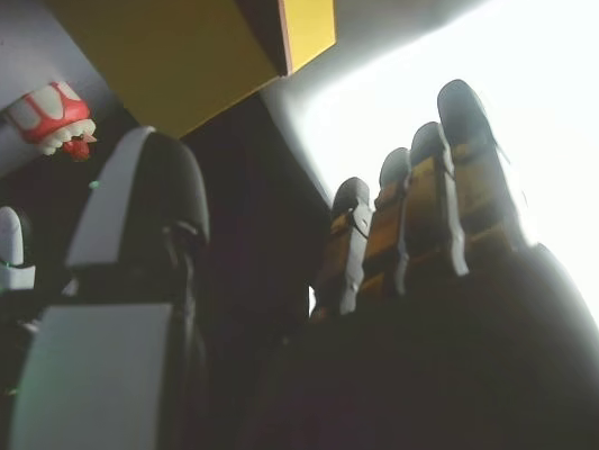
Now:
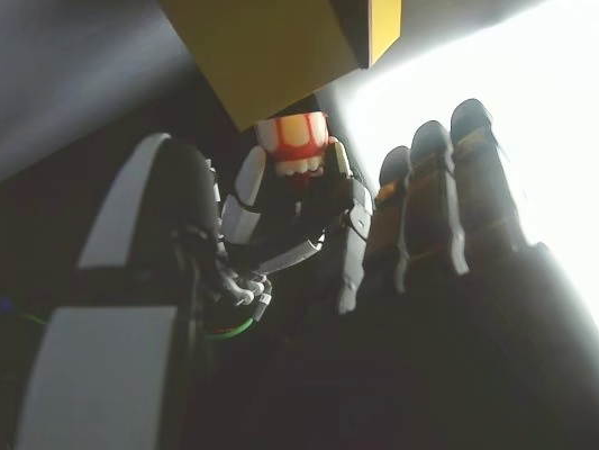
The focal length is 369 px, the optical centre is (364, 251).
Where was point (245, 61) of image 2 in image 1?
[155, 74]
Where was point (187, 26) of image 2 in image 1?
[87, 39]
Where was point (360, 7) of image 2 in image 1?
[270, 10]
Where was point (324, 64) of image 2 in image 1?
[240, 73]
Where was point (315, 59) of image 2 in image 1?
[230, 67]
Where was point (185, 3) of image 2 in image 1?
[83, 15]
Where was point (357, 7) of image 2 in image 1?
[268, 10]
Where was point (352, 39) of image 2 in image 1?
[266, 45]
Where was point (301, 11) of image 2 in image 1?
[209, 17]
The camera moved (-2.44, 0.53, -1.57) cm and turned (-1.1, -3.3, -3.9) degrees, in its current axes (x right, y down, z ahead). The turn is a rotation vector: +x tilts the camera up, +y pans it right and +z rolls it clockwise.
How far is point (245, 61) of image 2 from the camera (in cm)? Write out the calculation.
Match in image 1: (155, 74)
Lens distortion: small
Corrected for the turn = (155, 74) rotated by (1.1, 3.3, 3.9) degrees = (193, 58)
Shift in x = 193 − 245 = -52 px
Pixels from centre = 193 − 364 = -171 px
Depth = (focal length × move right − pixels from centre × move ahead) ÷ shift = (369 × (-2.44) − (-171) × (-1.57)) ÷ (-52) = (-900.36 − 268.47) ÷ (-52) = -1168.83 ÷ (-52) = 22.5 cm
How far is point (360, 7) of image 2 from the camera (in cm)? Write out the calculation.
Match in image 1: (270, 10)
Lens distortion: small
Corrected for the turn = (270, 10) rotated by (1.1, 3.3, 3.9) degrees = (308, -2)
Shift in x = 308 − 360 = -52 px
Pixels from centre = 308 − 364 = -56 px
Depth = (focal length × move right − pixels from centre × move ahead) ÷ shift = (369 × (-2.44) − (-56) × (-1.57)) ÷ (-52) = (-900.36 − 87.92) ÷ (-52) = -988.28 ÷ (-52) = 19.0 cm
